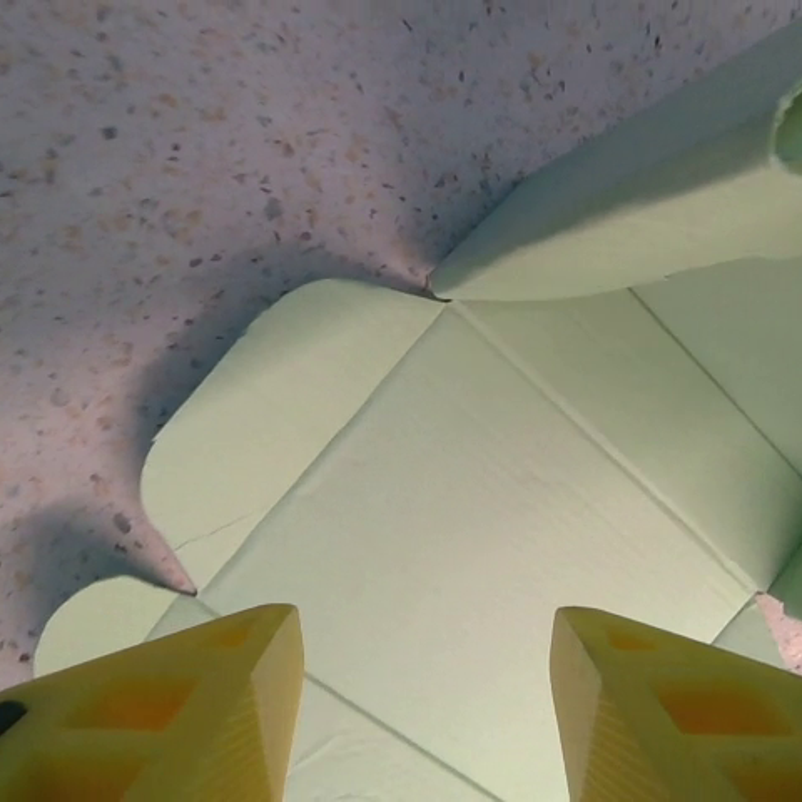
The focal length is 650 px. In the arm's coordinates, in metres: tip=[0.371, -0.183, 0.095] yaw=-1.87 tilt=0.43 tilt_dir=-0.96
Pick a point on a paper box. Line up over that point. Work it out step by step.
Paper box: at (672, 405)
Spot straight below the gripper: (342, 489)
Offset right in the image: about 0.099 m
Offset up in the image: about 0.019 m
Image right, in the arm's axes = (cos(yaw), sin(yaw)) = (cos(-1.87), sin(-1.87)) = (-0.295, -0.956)
Image up, in the arm's axes = (-sin(yaw), cos(yaw)) = (0.956, -0.295)
Move = offset right * image right + offset up * image up = 0.099 * (-0.295, -0.956) + 0.019 * (0.956, -0.295) = (-0.011, -0.100) m
New position = tip + move = (0.371, -0.183) + (-0.011, -0.100) = (0.360, -0.283) m
Length of the move = sqrt((-0.011)^2 + (-0.100)^2) = 0.101 m
Lined up already (within 0.02 m)? 0.101 >= 0.02, so no
